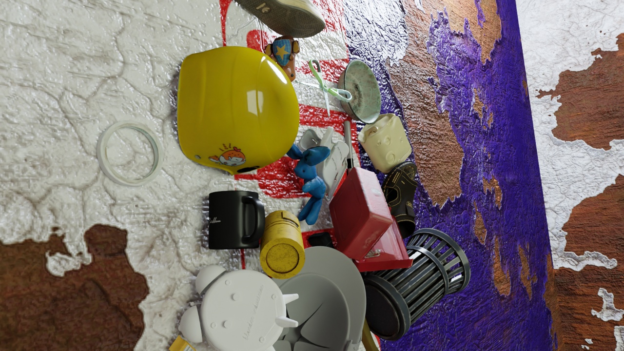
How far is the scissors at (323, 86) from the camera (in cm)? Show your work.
Edges: (308, 60), (330, 116)
Real span parallel to the image plane ≈ 12.6 cm
Apparent span = √((330 - 308)² + (116 - 60)²) = 60 px
Focal length ≈ 450 px
Depth = focal length × real span / apparent span = 450 × 12.6 / 60 = 94.5 cm
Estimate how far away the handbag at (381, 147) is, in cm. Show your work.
Edges: (378, 116), (405, 160)
Real span parallel to the image plane ≈ 12.9 cm
Apparent span = √((405 - 378)² + (160 - 116)²) = 52 px
Depth = focal length × real span / apparent span = 450 × 12.9 / 52 = 111.6 cm
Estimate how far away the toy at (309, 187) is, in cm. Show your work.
Edges: (318, 145), (309, 225)
Real span parallel to the image plane ≈ 15.3 cm
Apparent span = √((318 - 309)² + (225 - 145)²) = 81 px
Depth = focal length × real span / apparent span = 450 × 15.3 / 81 = 85.0 cm
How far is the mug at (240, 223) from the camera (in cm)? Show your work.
Edges: (237, 190), (237, 249)
Real span parallel to the image plane ≈ 9.1 cm
Apparent span = 249 - 190 = 59 px
Depth = focal length × real span / apparent span = 450 × 9.1 / 59 = 69.4 cm
